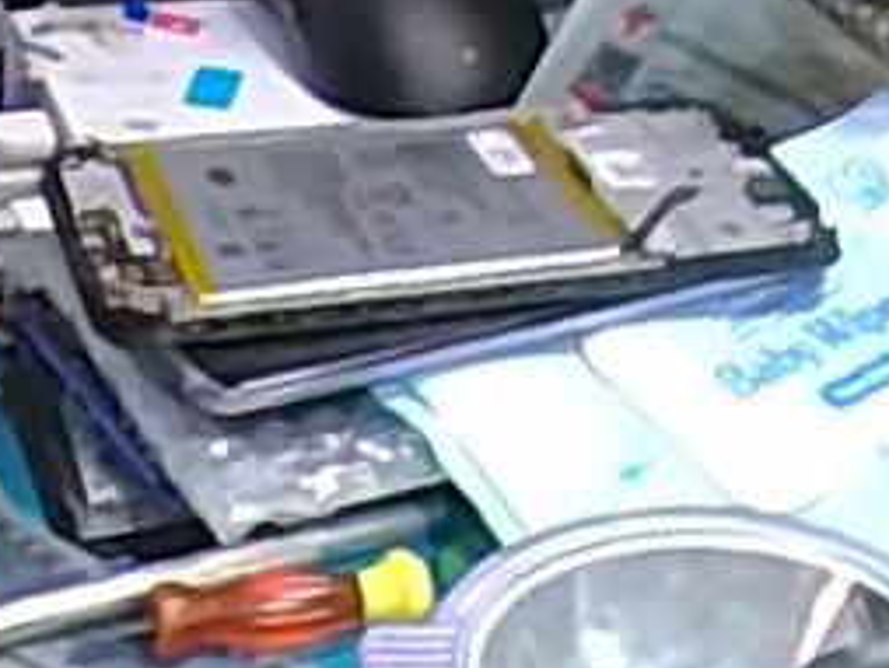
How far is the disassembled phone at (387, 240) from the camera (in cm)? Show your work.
Opposite edges: (63, 250), (795, 186)
Physical size across the line of sight ~ 16.2 cm
Size in pixels = sqrt((795 - 63)**2 + (250 - 186)**2) = 735 px
Focal length ~ 2140 px
Depth = focal length * physical size / size in pixels = 2140 * 16.2 / 735 = 47.2 cm
